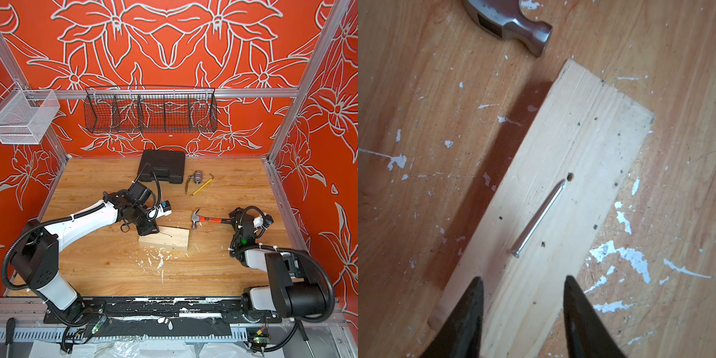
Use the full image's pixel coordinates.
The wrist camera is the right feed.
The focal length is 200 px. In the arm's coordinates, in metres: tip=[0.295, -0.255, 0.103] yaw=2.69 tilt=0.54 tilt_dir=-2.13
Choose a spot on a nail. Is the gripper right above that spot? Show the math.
Nail: pixel (538, 217)
Spot straight below the gripper: (520, 256)
Error right in the picture ≈ 0.013 m
Error up in the picture ≈ 0.024 m
Picture right, in the arm's axes = (cos(yaw), sin(yaw)) = (cos(2.69), sin(2.69)) = (-0.900, 0.436)
Picture up, in the arm's axes = (-sin(yaw), cos(yaw)) = (-0.436, -0.900)
Move = error right × picture right + error up × picture up = 0.013 × (-0.900, 0.436) + 0.024 × (-0.436, -0.900) = (-0.022, -0.016) m
Goal = tip + move = (0.295, -0.255) + (-0.022, -0.016) = (0.273, -0.271) m
Length of the move = √((-0.022)² + (-0.016)²) = 0.027 m
Lined up (within 0.02 m)? 0.027 ≥ 0.02, so no
